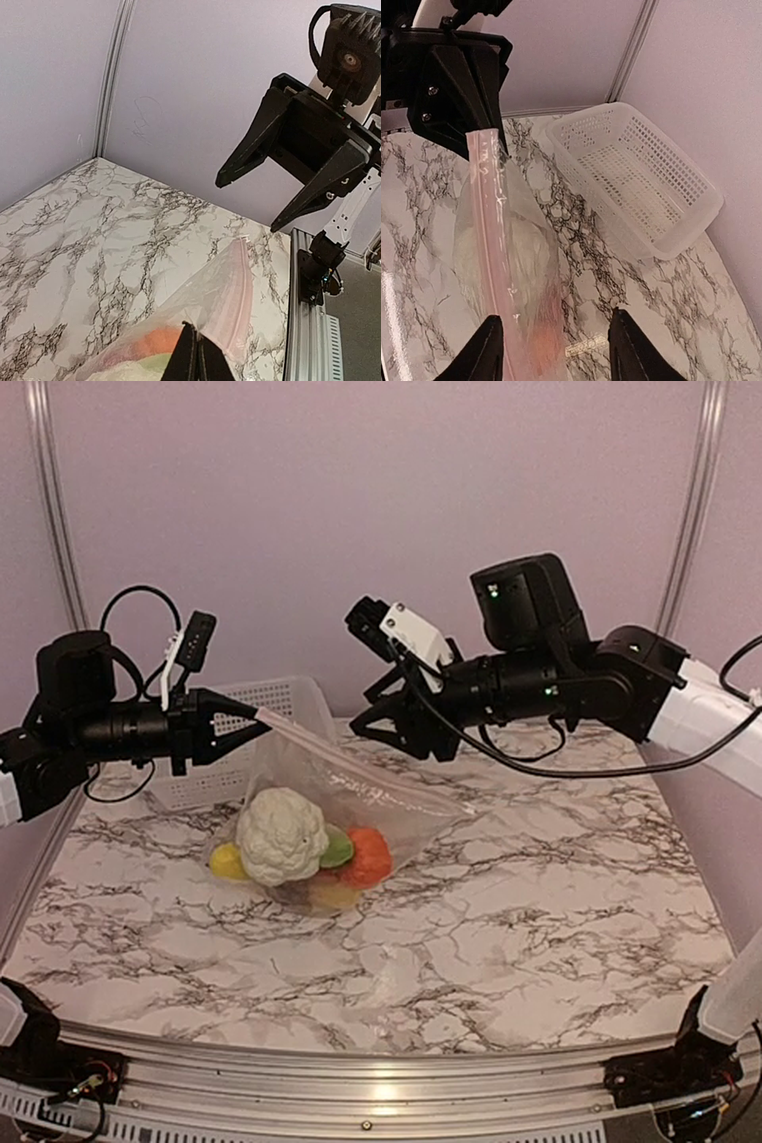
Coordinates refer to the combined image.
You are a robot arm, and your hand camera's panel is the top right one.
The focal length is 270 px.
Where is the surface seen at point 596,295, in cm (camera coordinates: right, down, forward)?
(4.6, 18.5, 45.8)

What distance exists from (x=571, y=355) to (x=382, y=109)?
0.42 m

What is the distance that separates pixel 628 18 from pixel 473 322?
0.81 m

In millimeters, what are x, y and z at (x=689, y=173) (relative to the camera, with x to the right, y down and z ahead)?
(271, -38, 589)

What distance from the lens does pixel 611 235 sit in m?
0.54

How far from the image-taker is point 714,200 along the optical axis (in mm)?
541

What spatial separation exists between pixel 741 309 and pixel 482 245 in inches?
24.60

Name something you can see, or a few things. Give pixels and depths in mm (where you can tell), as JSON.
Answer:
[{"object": "bag", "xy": [509, 254]}, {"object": "strip", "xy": [489, 222], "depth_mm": 123}]

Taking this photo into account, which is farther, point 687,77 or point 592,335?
point 687,77

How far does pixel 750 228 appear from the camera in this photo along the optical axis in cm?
50.9

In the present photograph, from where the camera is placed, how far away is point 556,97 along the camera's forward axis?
0.78 meters

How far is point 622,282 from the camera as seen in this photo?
1.584ft

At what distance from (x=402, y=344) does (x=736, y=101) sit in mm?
767

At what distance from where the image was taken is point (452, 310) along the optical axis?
1.240 feet

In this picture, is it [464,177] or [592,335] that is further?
[464,177]

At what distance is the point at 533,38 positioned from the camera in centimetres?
60.3

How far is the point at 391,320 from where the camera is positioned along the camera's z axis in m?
0.34

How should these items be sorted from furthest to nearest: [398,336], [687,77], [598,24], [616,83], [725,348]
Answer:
[616,83] > [598,24] > [687,77] > [725,348] > [398,336]
